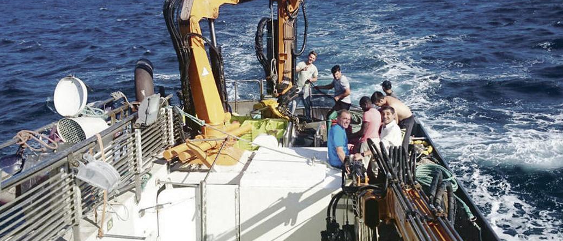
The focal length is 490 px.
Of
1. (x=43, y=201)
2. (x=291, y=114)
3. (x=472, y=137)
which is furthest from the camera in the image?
(x=472, y=137)

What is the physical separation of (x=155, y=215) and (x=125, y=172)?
0.72 metres

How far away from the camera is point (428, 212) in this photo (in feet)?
13.7

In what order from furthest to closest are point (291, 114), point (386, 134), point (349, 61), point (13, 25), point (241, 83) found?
point (13, 25) → point (349, 61) → point (241, 83) → point (291, 114) → point (386, 134)

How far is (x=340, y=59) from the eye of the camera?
27.0m

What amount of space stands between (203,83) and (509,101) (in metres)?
14.9

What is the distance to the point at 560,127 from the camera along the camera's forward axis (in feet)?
50.5

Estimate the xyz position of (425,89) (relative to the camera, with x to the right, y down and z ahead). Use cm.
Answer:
(632, -135, 2113)

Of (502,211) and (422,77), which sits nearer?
(502,211)

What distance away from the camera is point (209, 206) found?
6913 millimetres

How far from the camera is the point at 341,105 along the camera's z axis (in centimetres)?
1084

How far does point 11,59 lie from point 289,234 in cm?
3399

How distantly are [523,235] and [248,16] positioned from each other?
129 ft

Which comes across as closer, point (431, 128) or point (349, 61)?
point (431, 128)

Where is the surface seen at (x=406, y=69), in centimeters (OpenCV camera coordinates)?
(638, -261, 2474)

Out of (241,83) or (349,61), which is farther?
(349,61)

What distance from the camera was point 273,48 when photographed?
12.0 meters

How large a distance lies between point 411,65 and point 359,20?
17327 mm

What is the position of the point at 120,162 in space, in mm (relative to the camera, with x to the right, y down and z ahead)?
(-2011, 521, 6202)

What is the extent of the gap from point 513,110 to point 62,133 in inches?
629

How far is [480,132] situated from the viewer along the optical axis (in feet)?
51.4

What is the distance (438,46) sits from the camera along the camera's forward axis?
30.9 meters

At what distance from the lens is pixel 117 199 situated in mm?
6176
